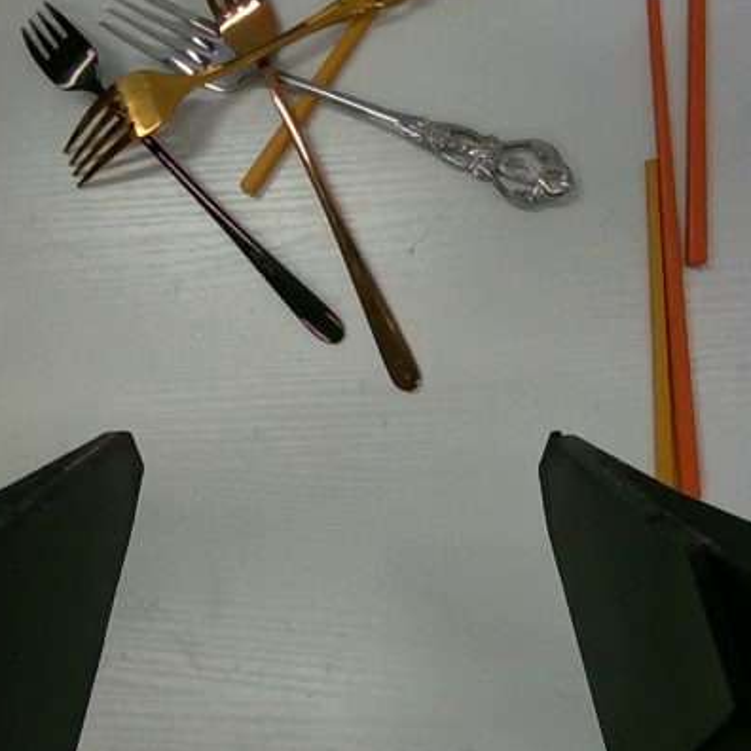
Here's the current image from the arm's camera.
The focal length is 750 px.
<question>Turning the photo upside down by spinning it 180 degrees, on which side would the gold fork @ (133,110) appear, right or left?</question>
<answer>right</answer>
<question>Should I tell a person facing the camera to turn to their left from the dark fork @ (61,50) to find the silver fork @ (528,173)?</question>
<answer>yes</answer>
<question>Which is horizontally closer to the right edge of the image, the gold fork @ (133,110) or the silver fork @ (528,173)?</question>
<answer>the silver fork</answer>
